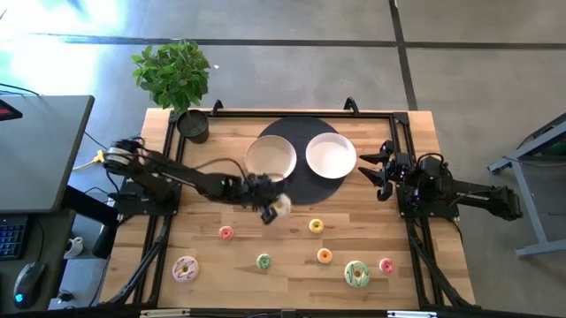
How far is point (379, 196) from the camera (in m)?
0.825
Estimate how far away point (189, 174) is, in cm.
72.9
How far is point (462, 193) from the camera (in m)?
0.846
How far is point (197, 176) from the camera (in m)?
0.743
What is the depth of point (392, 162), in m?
0.855
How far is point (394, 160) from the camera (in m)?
0.850
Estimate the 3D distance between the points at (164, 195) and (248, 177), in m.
0.282
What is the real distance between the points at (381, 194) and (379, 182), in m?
0.038
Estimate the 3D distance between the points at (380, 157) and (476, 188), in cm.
29.4
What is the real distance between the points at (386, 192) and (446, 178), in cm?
21.5
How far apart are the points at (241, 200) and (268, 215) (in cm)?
11.2
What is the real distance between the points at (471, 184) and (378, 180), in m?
0.284
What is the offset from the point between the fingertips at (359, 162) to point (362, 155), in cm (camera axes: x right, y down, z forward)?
1.0, -1.9, 0.5
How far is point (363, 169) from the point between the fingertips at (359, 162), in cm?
2.9
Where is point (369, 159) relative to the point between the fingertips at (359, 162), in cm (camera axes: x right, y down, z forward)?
3.5, -0.8, 1.6
